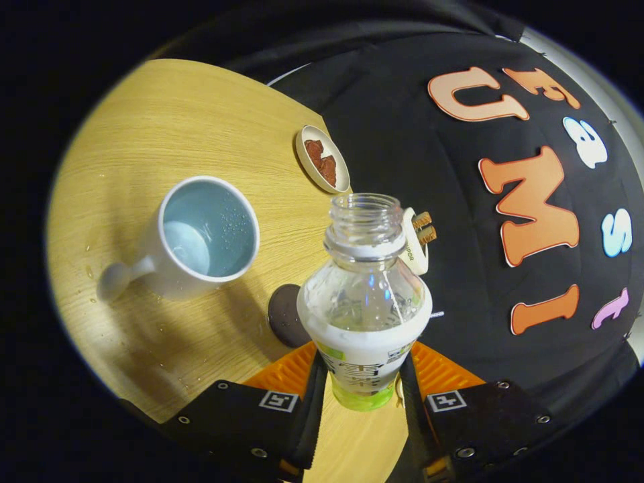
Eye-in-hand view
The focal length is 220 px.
Q1. depth of the bottle at pixel (364, 294)
I need it in centimeters.
A1. Approximately 8.2 cm

Q2. Quick one: depth of the coaster at pixel (284, 315) (centimeters)?
A2. Approximately 29.6 cm

Q3. What distance is there between the spot at (417, 155) and the bottle at pixel (364, 294) (centimeters)?
A3. Approximately 64.3 cm

